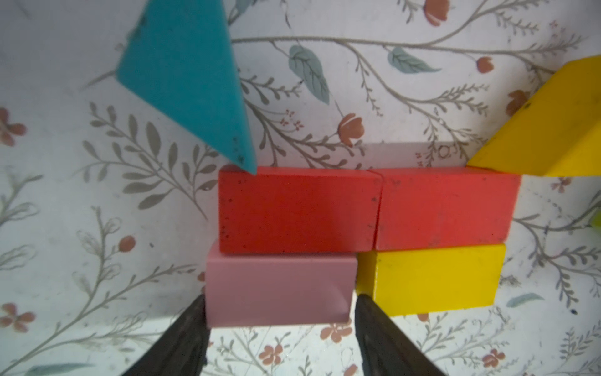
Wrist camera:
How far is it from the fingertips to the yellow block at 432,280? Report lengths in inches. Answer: ~2.6 inches
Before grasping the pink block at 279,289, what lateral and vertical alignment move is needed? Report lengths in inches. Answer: 0.1 inches to the left / 0.7 inches up
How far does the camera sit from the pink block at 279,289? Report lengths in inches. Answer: ~3.2 inches
